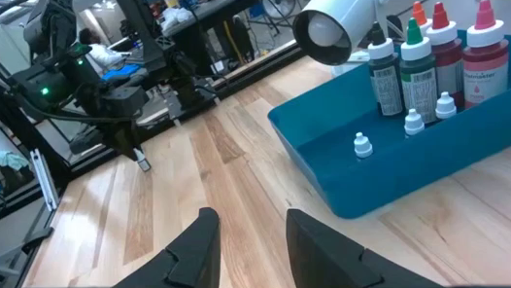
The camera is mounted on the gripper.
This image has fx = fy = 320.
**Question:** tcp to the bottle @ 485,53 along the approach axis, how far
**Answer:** 221 mm

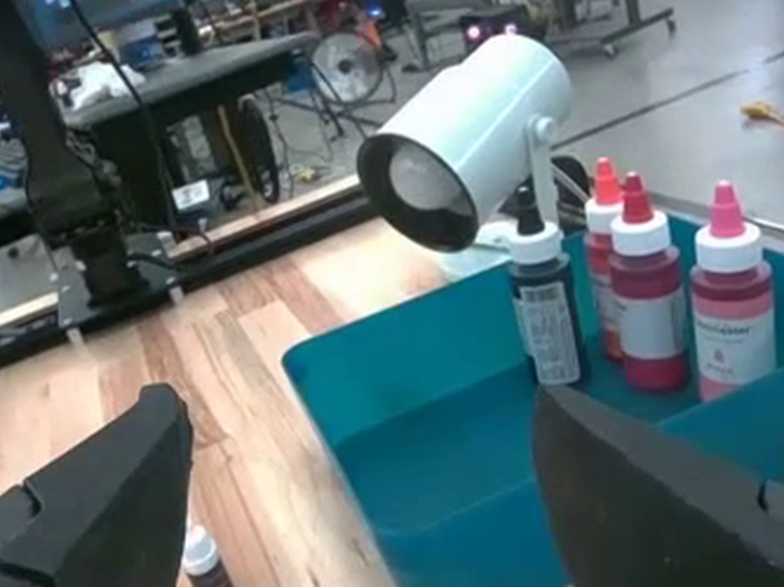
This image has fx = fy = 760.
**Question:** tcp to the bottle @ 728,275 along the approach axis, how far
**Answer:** 234 mm

